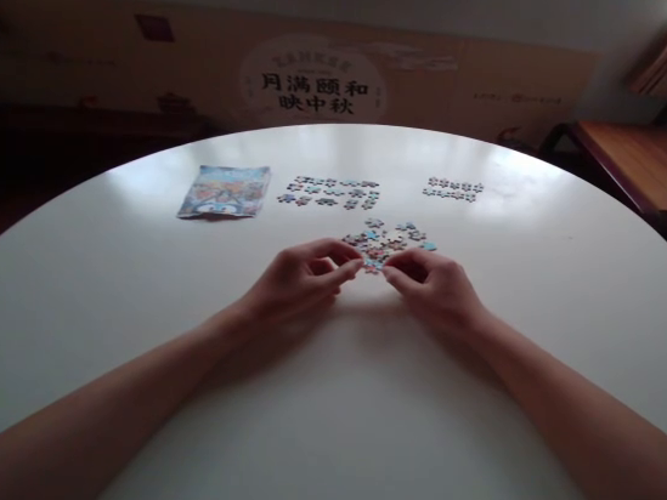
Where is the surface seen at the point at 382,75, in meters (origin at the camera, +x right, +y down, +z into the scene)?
(0.174, -0.861, 1.359)

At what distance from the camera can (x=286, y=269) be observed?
1.187 feet

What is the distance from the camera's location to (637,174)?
97.3cm

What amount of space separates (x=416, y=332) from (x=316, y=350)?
0.305ft

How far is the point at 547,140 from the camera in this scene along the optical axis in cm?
147.2

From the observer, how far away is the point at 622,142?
113.2 centimetres

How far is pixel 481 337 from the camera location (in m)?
0.311

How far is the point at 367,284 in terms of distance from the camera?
1.377ft

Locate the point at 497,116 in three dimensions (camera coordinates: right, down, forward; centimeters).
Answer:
(67.5, -74.4, 144.7)

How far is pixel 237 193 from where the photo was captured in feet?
1.821

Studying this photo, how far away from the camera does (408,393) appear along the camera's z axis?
0.322 metres

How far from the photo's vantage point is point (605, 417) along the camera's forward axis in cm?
24.8

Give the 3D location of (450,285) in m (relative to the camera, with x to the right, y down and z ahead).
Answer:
(0.105, 0.042, 0.336)

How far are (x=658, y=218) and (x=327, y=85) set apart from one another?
128.9cm
